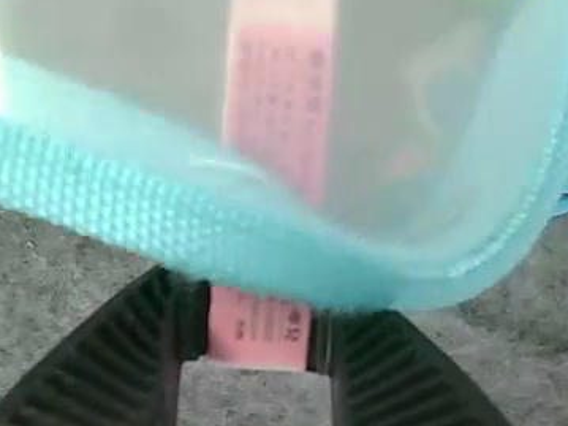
The pink eraser @ [261, 334] has a depth from the camera of 0.117 metres.
Point [312, 108] has a depth from the camera of 0.106 metres.
Point [46, 251] has a depth from the camera of 0.235 metres.
Point [119, 262] has a depth from the camera of 0.235 metres.
Point [413, 412] has a depth from the camera of 0.095 metres.
